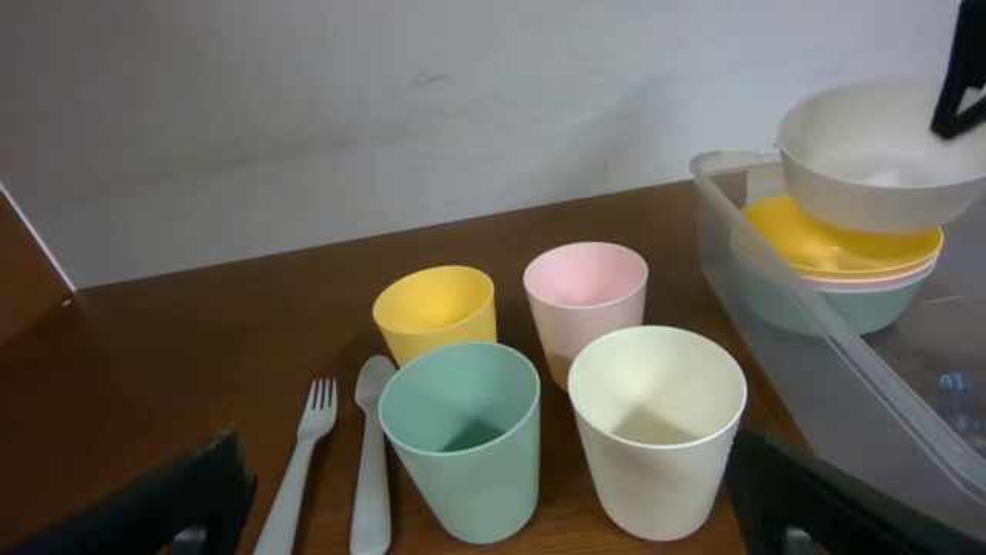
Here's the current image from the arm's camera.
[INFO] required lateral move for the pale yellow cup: left
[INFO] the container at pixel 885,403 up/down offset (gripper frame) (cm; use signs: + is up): -5.4
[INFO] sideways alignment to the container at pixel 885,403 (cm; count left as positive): -15.0
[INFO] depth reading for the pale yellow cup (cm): 35.2
